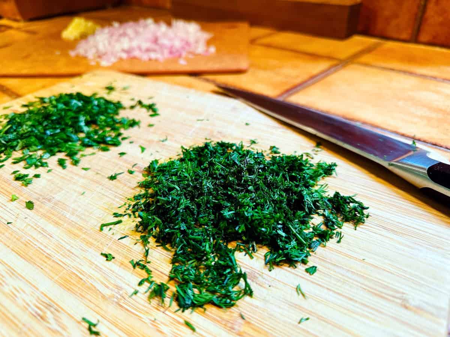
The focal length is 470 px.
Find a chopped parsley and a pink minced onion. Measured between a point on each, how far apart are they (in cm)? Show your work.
Chopped parsley: pixel (232, 213), depth ≈ 24.7 cm
Pink minced onion: pixel (144, 42), depth ≈ 42.2 cm
Gap in the image plane ≈ 15.7 cm
Depth gap = 42.2 - 24.7 = 17.5 cm
Total distance = √(gap in the image plane² + depth gap²) = √(15.7² + 17.5²) = 23.5 cm
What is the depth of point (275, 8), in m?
0.471
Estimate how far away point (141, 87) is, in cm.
35.8
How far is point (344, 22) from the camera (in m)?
0.437
